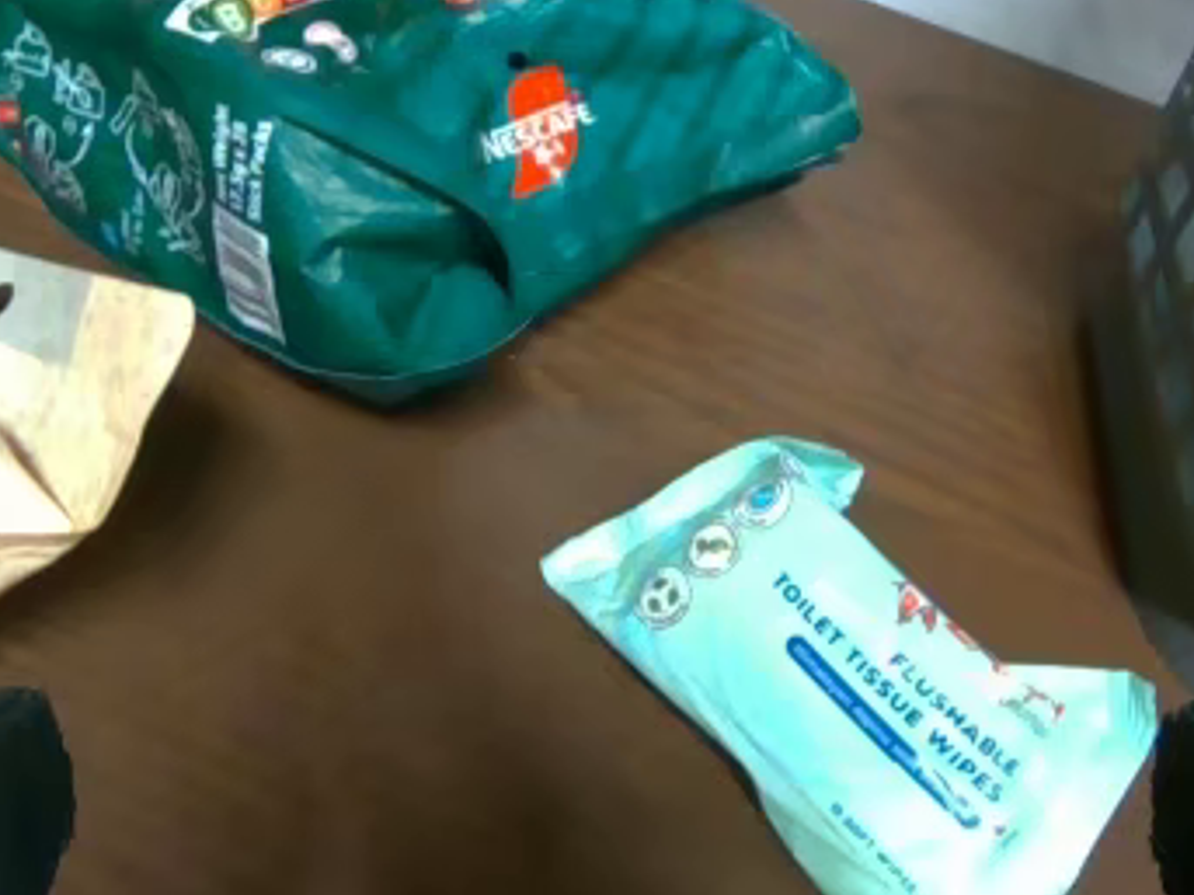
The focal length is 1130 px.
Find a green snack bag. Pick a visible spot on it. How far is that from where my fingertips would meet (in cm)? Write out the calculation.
Where the fingertips would meet: pixel (595, 754), depth ≈ 9.5 cm
Green snack bag: pixel (370, 106), depth ≈ 27.6 cm
Ahead = object depth - fingertip depth = 27.6 - 9.5 = 18.1 cm
Right of the fingertips ≈ -5.7 cm
Down from the fingertips ≈ -9.4 cm
Straight-line distance = √(ahead² + right² + down²) = √(18.1² + (-5.7)² + (-9.4)²) = 21.2 cm
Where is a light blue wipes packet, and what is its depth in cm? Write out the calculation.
Position in the image: (941, 764)
Edge pixels: (700, 465), (1067, 885)
Size in the image = √((1067 - 700)² + (885 - 465)²) = 558 px
Physical size ≈ 11.5 cm
Distance from the camera = focal length × physical size / size in the image = 1130 × 11.5 / 558 = 23.3 cm
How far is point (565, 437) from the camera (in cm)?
31.5
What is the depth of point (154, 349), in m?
0.201
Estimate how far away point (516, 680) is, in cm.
25.7
